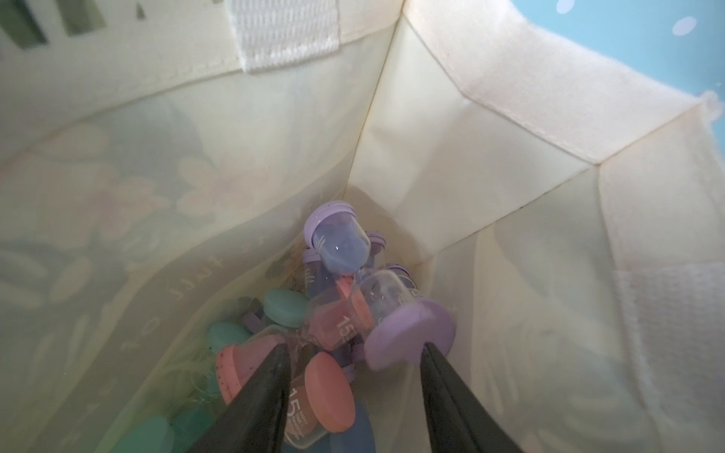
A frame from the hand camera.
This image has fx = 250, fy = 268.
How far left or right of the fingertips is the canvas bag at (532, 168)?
right 6.9 centimetres

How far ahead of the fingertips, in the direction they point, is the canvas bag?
approx. 3.7 centimetres

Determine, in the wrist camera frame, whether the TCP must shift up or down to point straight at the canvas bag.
up

